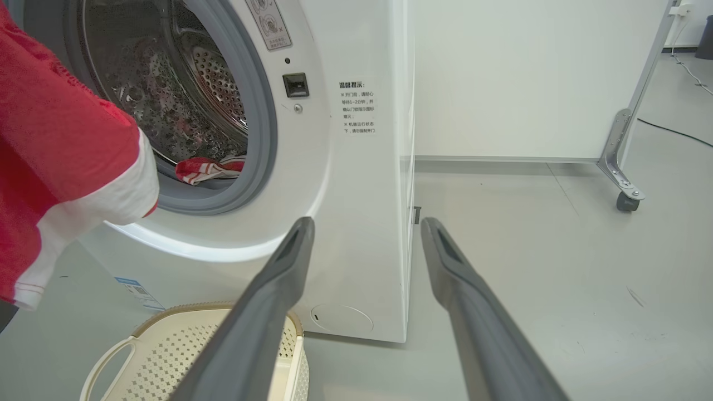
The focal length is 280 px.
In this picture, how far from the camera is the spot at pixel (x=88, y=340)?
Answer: about 54.0 centimetres
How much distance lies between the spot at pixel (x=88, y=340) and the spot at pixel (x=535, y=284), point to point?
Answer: about 92.2 centimetres
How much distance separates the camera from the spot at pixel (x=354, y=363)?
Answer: about 44.9 centimetres
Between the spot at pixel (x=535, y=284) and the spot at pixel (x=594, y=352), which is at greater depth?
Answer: the spot at pixel (x=535, y=284)
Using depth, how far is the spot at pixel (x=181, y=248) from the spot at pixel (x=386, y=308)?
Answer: about 31.5 centimetres
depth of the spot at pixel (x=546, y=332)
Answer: about 45.9 centimetres
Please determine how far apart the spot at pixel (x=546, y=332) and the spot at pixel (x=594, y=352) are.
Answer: about 7.1 centimetres
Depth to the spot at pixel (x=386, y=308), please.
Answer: about 38.7 centimetres
